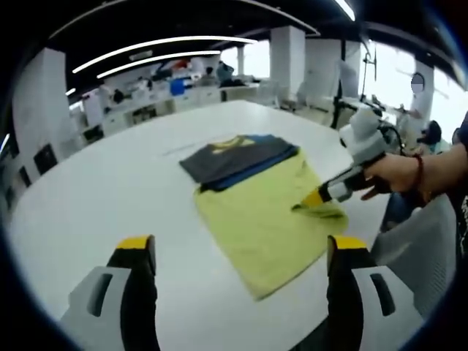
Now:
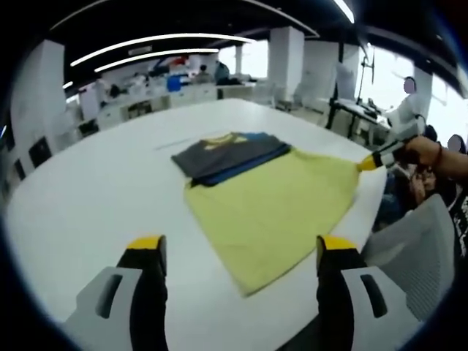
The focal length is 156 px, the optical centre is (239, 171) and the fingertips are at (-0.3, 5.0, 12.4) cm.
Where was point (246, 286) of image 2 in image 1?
[257, 289]
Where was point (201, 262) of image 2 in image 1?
[211, 267]
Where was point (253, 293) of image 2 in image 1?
[266, 296]
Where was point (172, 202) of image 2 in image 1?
[182, 208]
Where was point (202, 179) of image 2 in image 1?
[211, 184]
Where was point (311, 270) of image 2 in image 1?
[323, 270]
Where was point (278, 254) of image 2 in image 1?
[289, 257]
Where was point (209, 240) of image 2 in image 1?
[219, 245]
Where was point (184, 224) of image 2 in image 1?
[194, 230]
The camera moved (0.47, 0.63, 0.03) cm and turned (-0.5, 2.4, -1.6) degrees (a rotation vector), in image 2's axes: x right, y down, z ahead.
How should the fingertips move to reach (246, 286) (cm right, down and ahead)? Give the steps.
Same point in image 1: (257, 289)
Lens distortion: too large to triangulate
Depth by eye ≈ 16.2 cm
Right of the camera ≈ 0.8 cm
Down from the camera ≈ 14.8 cm
Offset = (right, down, depth) − fingertips = (0.8, 14.8, 16.2) − (-0.3, 5.0, 12.4) = (1.1, 9.8, 3.8) cm
Would the fingertips close on that exact spot? no
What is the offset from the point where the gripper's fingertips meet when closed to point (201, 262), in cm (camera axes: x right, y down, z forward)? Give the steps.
Same point in image 1: (211, 267)
Lens distortion: too large to triangulate
Depth by eye ≈ 18.8 cm
Right of the camera ≈ -5.4 cm
Down from the camera ≈ 12.9 cm
Offset = (right, down, depth) − fingertips = (-5.4, 12.9, 18.8) − (-0.3, 5.0, 12.4) = (-5.1, 7.9, 6.4) cm
Would the fingertips close on that exact spot? no
